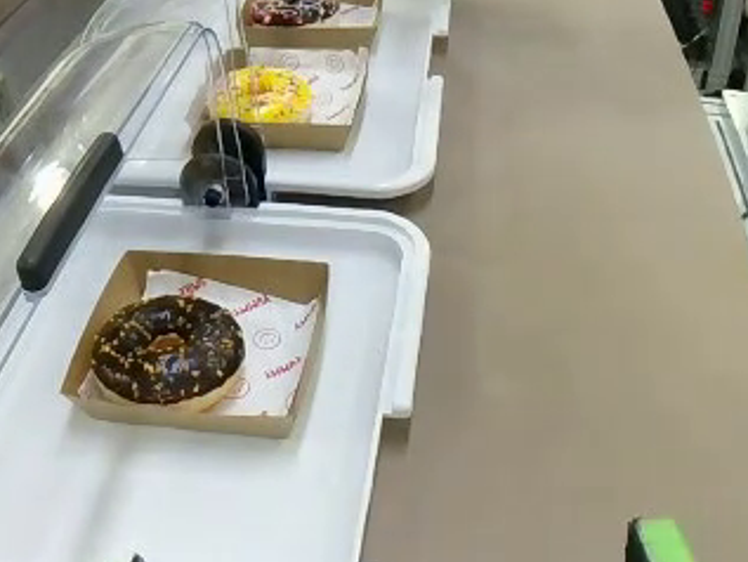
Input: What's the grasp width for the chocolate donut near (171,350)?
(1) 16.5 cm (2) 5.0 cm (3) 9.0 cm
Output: 3
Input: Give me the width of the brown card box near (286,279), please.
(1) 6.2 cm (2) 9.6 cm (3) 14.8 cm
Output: 3
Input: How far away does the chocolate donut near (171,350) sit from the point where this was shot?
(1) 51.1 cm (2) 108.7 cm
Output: 1
